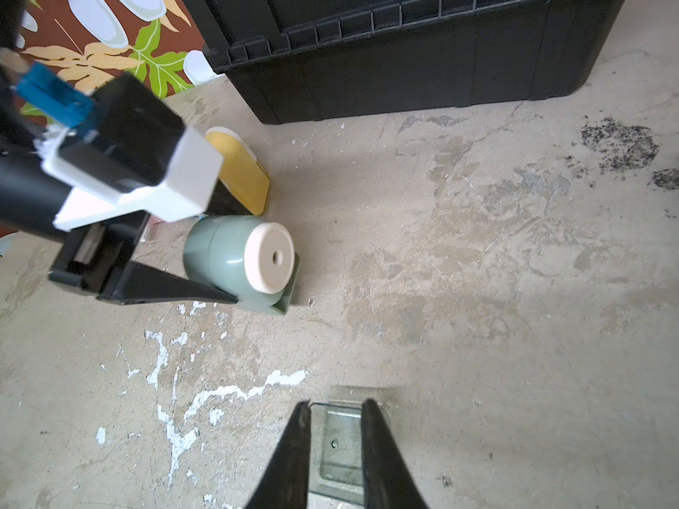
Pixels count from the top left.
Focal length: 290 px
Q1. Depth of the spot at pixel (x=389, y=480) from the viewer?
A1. About 2.5 in

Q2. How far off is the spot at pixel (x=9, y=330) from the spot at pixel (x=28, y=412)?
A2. About 6.7 in

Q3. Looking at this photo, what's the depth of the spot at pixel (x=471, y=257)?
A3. About 9.7 in

